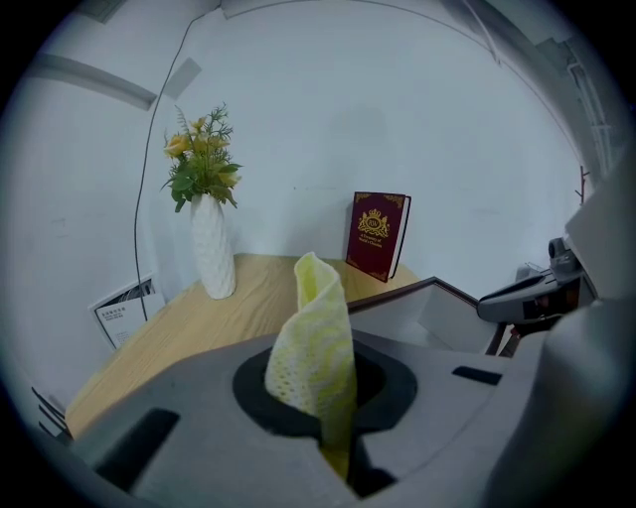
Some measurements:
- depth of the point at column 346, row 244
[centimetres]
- about 49.4 centimetres
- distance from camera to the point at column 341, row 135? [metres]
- about 0.397 metres
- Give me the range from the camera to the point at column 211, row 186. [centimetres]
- about 20.6 centimetres
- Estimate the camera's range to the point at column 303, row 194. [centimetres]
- about 45.8 centimetres
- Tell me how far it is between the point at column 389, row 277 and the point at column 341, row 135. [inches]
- about 17.7 inches
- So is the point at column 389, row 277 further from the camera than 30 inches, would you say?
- no
